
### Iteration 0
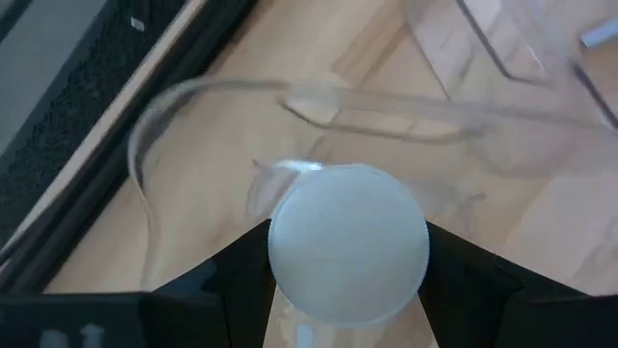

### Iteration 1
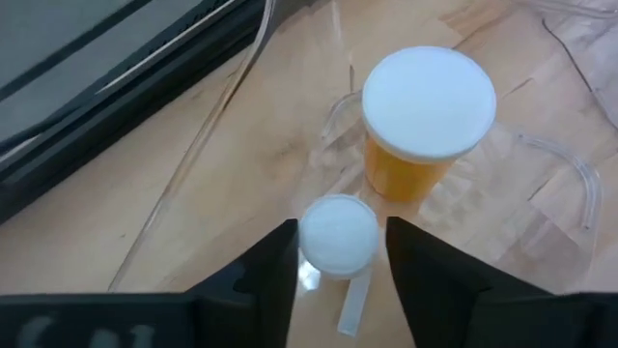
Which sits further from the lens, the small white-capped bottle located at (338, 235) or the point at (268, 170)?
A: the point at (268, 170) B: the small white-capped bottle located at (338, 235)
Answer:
A
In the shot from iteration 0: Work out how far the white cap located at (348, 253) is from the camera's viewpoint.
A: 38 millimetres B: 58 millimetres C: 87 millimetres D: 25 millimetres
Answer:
C
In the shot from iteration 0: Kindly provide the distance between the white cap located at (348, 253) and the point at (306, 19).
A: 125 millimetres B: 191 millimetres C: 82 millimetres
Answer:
B
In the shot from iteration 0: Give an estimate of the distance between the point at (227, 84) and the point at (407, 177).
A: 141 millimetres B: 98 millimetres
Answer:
A
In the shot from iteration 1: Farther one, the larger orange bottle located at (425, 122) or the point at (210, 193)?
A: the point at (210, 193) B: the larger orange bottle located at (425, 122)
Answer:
A
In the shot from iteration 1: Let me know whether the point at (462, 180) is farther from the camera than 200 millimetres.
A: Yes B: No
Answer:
B
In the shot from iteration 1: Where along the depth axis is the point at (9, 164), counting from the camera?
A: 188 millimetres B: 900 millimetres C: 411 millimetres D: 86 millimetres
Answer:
A
